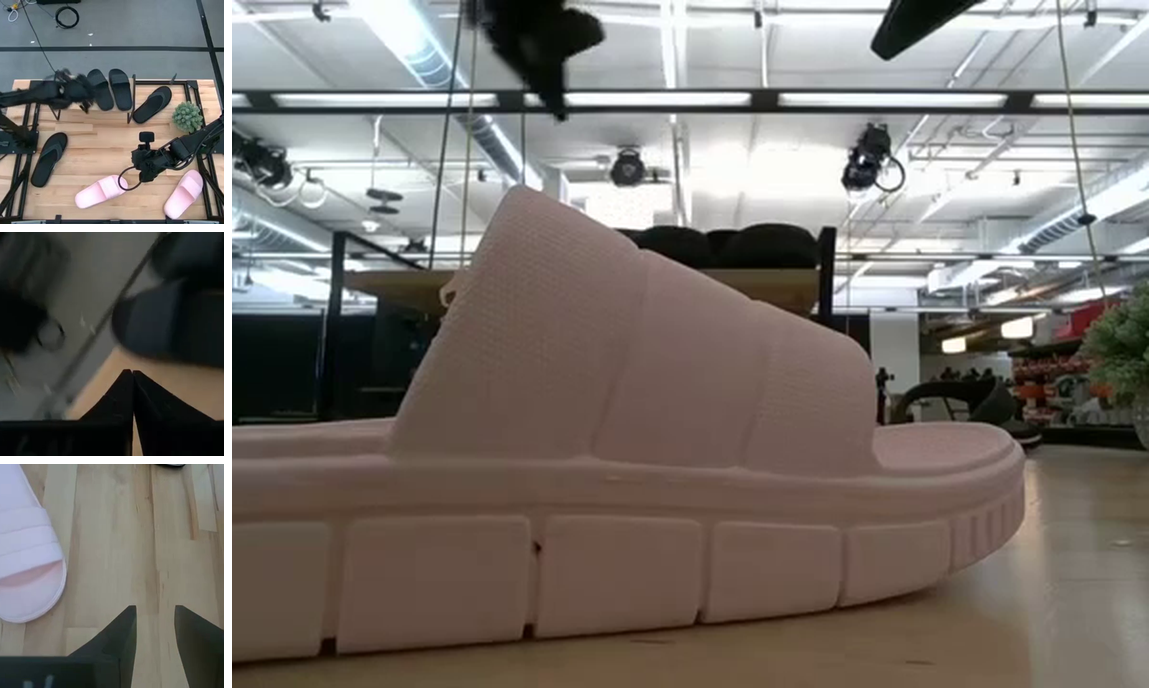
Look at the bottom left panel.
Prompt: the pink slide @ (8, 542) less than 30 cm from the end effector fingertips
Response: yep

